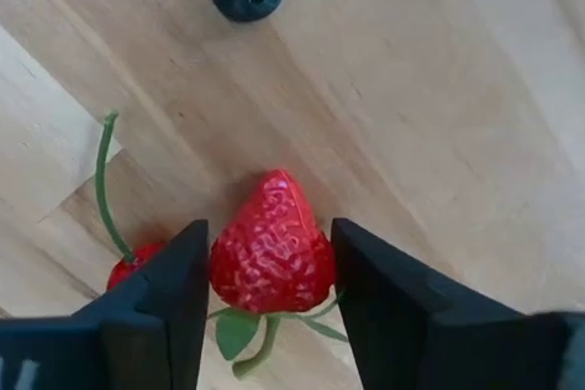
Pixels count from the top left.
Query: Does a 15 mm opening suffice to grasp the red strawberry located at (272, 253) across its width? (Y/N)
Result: N
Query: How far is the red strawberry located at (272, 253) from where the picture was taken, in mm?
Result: 93 mm
